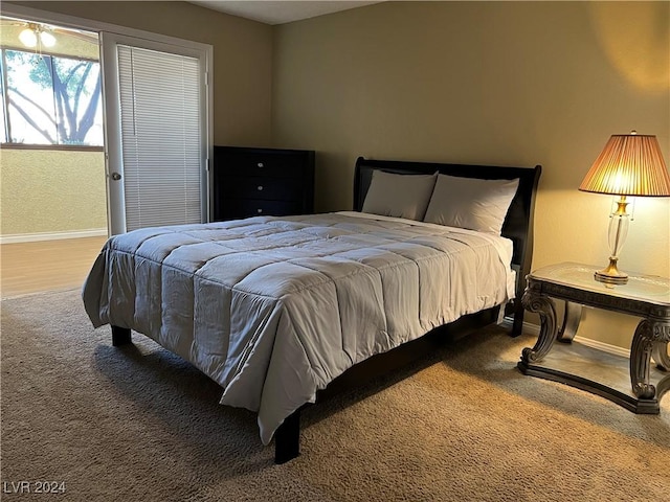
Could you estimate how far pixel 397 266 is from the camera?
2.31 metres

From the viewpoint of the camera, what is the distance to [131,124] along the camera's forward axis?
13.3 feet

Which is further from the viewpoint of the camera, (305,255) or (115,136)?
(115,136)

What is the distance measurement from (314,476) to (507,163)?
8.15 ft

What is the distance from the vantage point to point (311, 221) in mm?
3342

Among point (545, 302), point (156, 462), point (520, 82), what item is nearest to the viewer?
point (156, 462)

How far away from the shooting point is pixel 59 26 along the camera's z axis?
3.54m

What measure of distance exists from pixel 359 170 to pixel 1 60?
14.9ft

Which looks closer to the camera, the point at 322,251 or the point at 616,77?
the point at 322,251

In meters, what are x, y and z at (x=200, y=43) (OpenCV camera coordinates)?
(-1.18, -1.83, 4.33)

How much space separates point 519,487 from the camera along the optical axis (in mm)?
1764

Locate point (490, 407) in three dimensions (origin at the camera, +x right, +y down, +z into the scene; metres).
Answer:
(0.74, 0.74, 2.35)

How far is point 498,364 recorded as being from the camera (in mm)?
2848

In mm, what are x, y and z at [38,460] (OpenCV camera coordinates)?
(-1091, 771, 1812)

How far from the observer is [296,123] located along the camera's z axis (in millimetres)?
4816

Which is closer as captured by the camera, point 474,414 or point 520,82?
point 474,414

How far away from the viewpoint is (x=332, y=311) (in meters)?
1.96

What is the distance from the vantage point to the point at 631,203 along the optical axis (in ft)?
9.41

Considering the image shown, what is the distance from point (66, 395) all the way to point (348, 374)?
1325mm

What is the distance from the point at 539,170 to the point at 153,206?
3.11 meters

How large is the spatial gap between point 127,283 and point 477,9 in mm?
2900

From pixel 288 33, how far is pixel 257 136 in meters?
1.02

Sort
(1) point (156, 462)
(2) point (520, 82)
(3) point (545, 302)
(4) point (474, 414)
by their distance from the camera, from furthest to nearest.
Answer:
(2) point (520, 82) > (3) point (545, 302) > (4) point (474, 414) > (1) point (156, 462)
